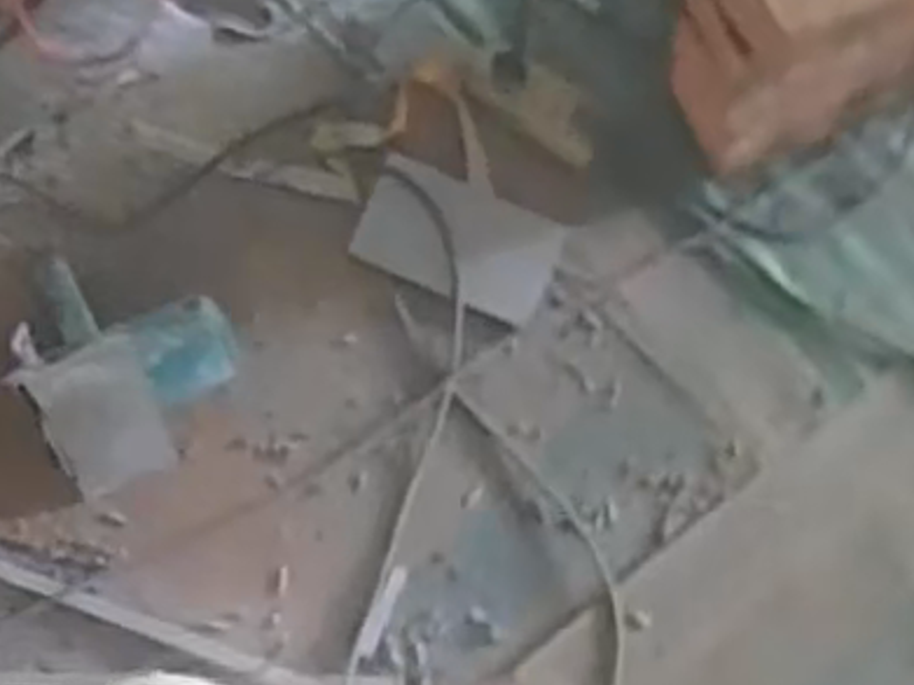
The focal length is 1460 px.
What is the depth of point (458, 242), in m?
1.409
